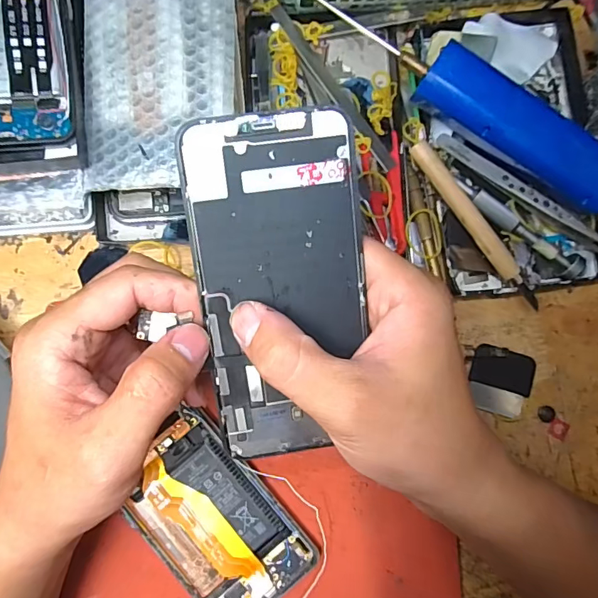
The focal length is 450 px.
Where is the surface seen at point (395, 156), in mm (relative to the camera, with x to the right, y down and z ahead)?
(59, -89, 295)

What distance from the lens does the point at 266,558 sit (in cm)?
26.4

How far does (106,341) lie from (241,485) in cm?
13.4

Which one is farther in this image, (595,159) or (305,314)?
(595,159)

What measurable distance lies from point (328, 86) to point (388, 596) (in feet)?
1.05

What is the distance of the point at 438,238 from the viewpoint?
0.29 meters

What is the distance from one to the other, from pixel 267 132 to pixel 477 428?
0.14m

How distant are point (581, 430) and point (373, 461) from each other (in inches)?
7.73

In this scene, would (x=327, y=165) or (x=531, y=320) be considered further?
(x=531, y=320)

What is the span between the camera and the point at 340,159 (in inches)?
7.37

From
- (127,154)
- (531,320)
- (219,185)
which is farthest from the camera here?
(531,320)

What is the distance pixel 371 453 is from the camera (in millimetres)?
173

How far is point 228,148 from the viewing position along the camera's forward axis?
0.18 meters

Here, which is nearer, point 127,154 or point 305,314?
point 305,314

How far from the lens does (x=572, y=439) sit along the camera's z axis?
0.30 meters

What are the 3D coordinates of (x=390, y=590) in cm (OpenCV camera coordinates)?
(5.5, 18.0, 27.4)

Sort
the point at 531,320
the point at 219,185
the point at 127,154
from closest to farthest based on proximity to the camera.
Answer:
1. the point at 219,185
2. the point at 127,154
3. the point at 531,320

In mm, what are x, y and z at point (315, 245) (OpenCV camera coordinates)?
(6, -22, 192)

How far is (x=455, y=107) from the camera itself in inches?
10.62

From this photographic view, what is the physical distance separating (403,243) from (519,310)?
9.1cm

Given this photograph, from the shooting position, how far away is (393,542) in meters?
0.28

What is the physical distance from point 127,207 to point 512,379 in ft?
0.88

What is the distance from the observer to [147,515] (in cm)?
25.8
